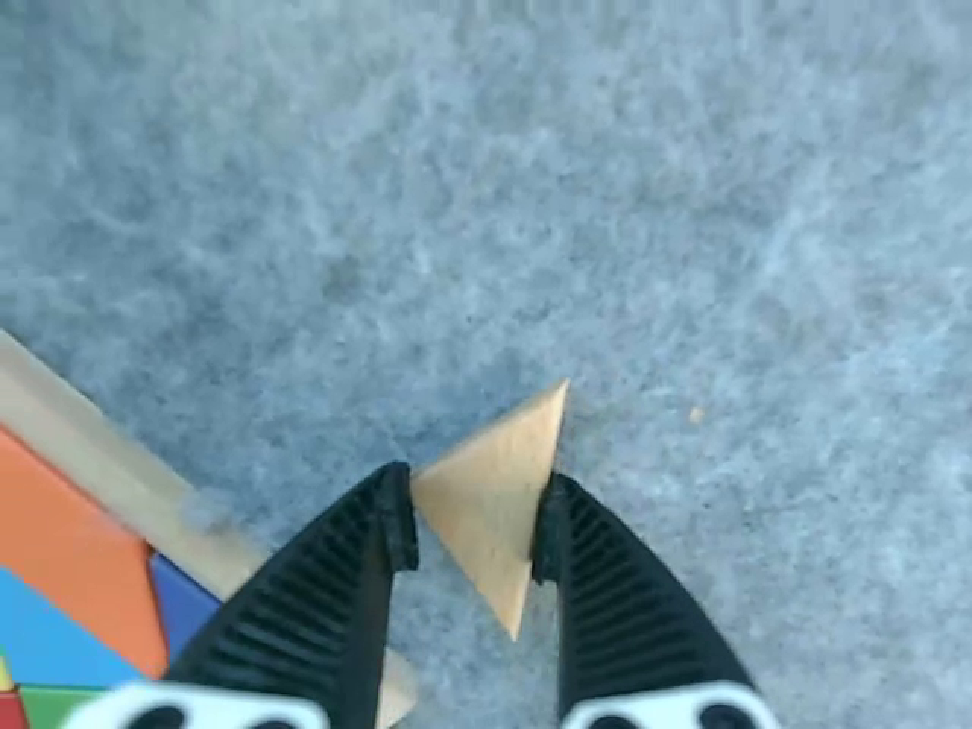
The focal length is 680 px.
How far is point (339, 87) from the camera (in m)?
0.112
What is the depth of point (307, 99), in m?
0.113
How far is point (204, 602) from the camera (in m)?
0.134
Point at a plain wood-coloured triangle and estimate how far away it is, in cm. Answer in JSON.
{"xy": [486, 486], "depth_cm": 11.7}
